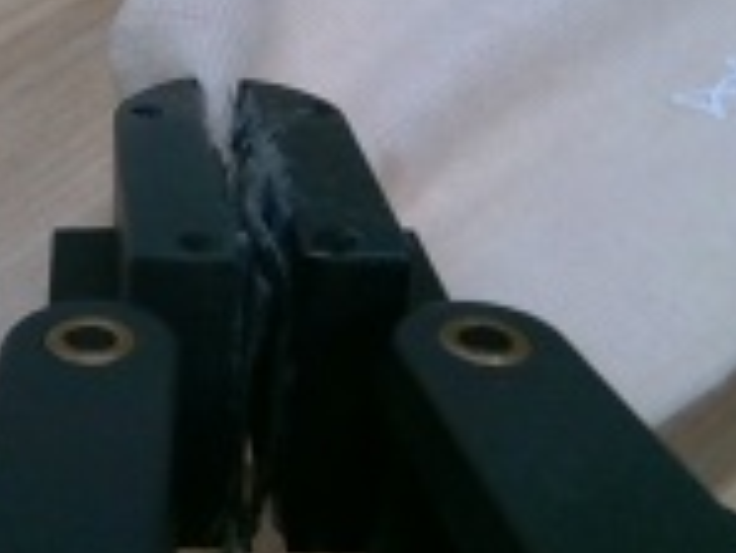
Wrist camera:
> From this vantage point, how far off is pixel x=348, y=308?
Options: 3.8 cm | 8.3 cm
8.3 cm
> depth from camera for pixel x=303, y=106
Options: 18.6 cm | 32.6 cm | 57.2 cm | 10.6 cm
10.6 cm
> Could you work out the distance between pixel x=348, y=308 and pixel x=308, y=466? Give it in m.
0.013 m
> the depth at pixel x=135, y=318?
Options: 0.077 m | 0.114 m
0.077 m
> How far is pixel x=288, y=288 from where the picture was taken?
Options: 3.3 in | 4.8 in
3.3 in
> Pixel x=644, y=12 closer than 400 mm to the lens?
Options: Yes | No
Yes
